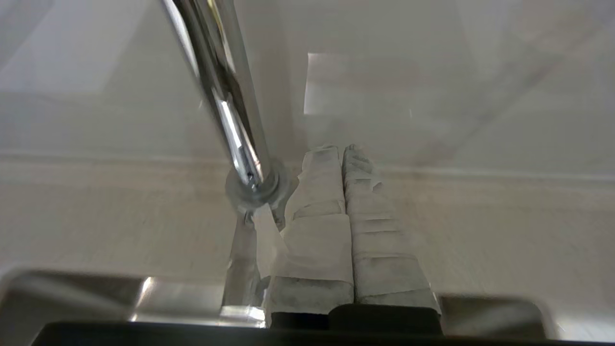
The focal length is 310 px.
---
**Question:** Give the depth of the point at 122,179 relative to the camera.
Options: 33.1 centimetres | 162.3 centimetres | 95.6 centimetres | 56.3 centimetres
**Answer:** 33.1 centimetres

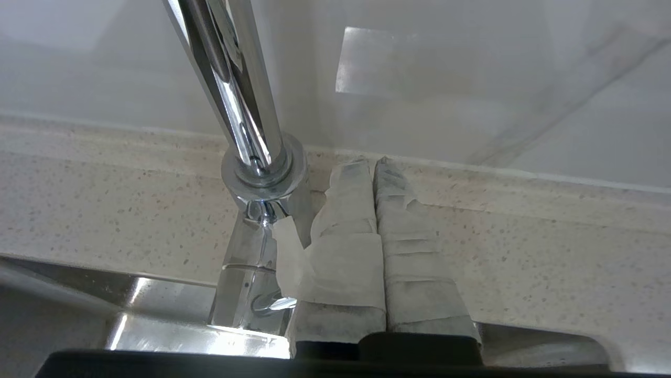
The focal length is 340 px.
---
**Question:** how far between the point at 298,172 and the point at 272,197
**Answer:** 2.0 centimetres

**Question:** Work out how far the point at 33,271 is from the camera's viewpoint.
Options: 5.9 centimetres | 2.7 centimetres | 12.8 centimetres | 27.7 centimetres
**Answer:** 27.7 centimetres

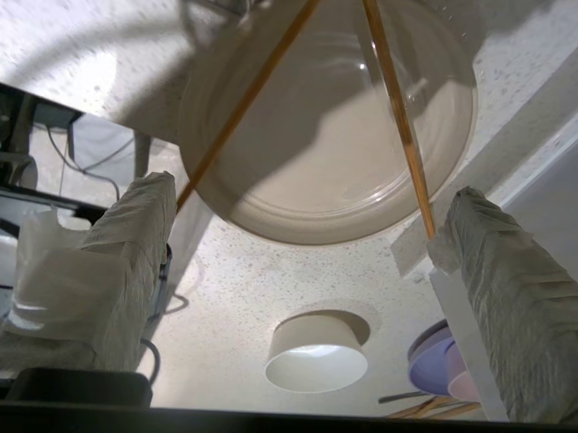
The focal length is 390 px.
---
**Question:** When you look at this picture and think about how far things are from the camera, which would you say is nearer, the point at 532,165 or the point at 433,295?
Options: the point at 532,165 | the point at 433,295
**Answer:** the point at 532,165

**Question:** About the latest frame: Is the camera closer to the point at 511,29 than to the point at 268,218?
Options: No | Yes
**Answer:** Yes

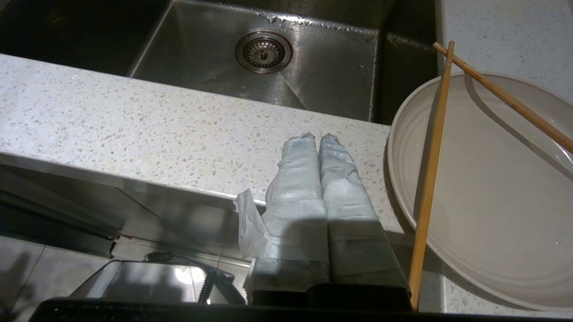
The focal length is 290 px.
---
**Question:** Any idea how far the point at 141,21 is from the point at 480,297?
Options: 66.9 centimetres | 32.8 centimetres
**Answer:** 66.9 centimetres

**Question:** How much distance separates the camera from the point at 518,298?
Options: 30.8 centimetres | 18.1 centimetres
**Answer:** 18.1 centimetres

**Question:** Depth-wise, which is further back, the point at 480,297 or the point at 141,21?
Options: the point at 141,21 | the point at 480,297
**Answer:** the point at 141,21

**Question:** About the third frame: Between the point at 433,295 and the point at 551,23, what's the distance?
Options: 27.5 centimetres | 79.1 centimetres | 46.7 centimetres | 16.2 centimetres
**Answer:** 27.5 centimetres

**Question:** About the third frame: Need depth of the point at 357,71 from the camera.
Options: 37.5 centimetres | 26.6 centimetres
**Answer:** 26.6 centimetres

